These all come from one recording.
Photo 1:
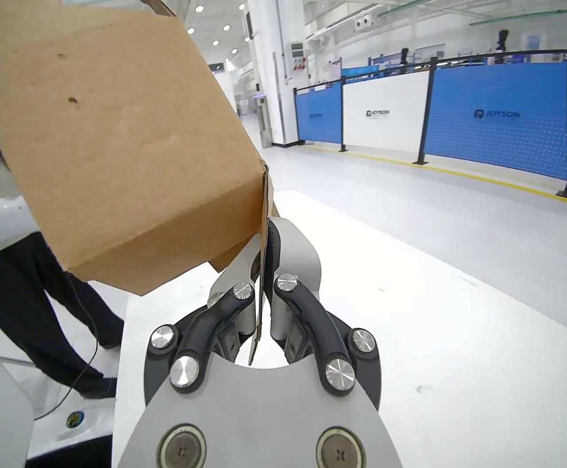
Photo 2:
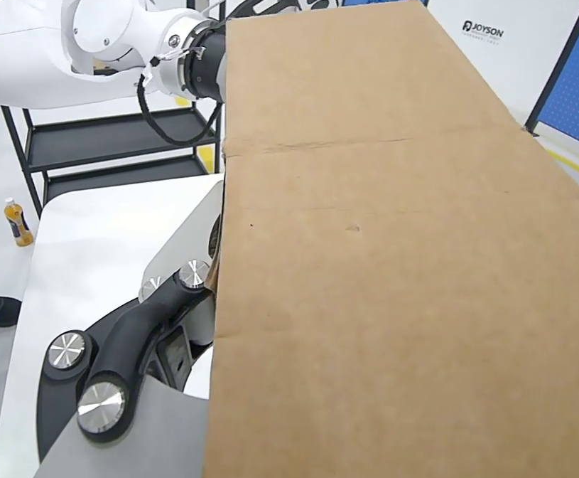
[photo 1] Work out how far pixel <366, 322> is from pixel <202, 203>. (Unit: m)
Approximately 0.32 m
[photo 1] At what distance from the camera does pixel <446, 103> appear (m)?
Approximately 2.20 m
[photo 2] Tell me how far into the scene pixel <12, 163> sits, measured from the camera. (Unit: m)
Approximately 1.67 m
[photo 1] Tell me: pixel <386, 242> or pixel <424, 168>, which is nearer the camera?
Pixel <386, 242>
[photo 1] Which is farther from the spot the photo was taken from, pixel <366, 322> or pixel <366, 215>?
Pixel <366, 215>
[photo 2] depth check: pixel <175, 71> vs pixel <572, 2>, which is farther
Pixel <572, 2>
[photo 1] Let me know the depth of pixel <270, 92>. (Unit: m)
Approximately 4.06 m
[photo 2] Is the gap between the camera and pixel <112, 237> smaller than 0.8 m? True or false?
True
